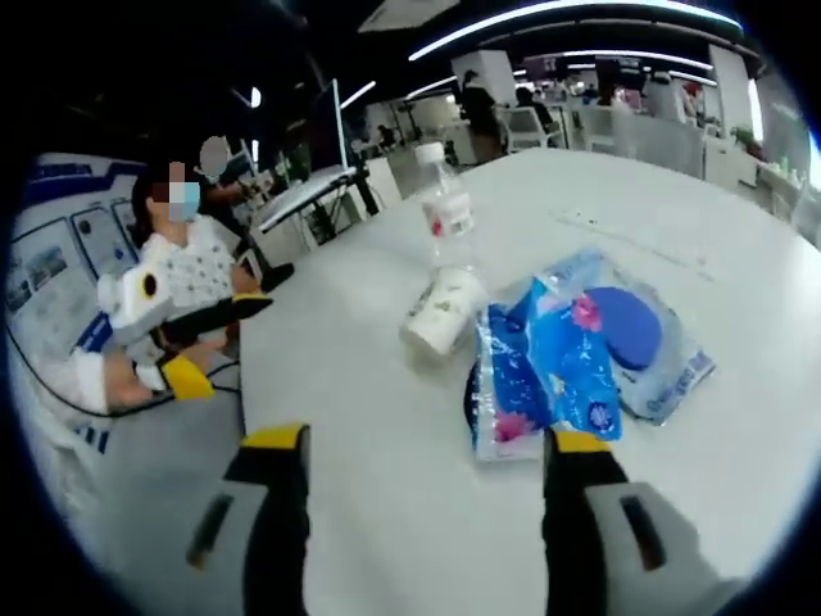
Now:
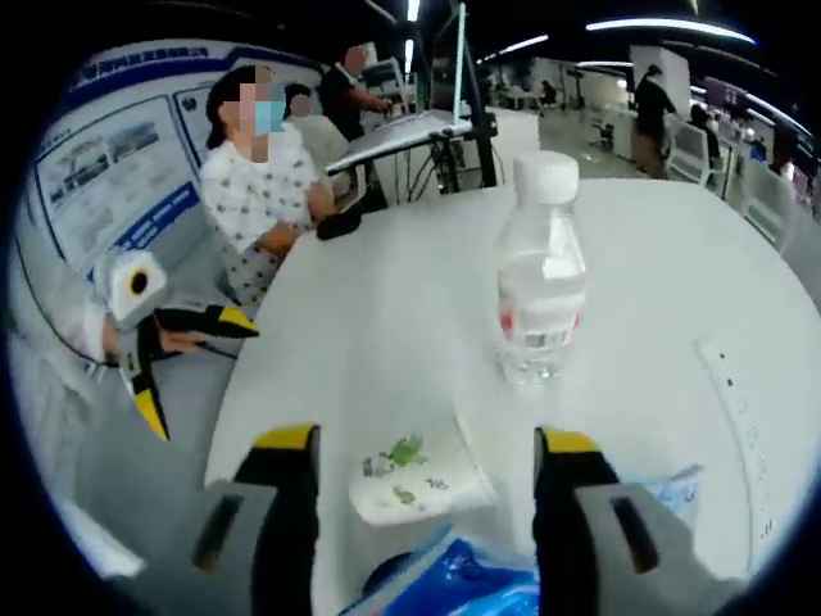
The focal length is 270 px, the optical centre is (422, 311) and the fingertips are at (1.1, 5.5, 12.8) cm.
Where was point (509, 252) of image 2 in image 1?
[422, 195]
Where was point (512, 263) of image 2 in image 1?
[427, 195]
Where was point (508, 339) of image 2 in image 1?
[442, 236]
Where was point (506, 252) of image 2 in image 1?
[420, 196]
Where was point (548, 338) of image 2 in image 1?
[462, 224]
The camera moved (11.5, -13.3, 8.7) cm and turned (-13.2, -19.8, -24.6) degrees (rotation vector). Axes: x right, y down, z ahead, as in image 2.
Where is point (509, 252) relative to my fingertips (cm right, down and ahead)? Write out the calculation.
In image 1: (422, 195)
Lens distortion: too large to triangulate
Depth by eye ≈ 14.3 cm
Right of the camera ≈ 4.9 cm
Down from the camera ≈ -3.3 cm
Offset = (right, down, depth) - fingertips = (4.9, -3.3, 14.3) - (1.1, 5.5, 12.8) = (3.8, -8.8, 1.5) cm
If I closed now, would that point be between the fingertips? no
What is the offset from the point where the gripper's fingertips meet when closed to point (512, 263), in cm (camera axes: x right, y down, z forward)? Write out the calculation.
In image 1: (427, 195)
Lens distortion: too large to triangulate
Depth by eye ≈ 14.2 cm
Right of the camera ≈ 5.0 cm
Down from the camera ≈ -2.6 cm
Offset = (right, down, depth) - fingertips = (5.0, -2.6, 14.2) - (1.1, 5.5, 12.8) = (3.9, -8.1, 1.4) cm
If I closed now, would that point be between the fingertips? no
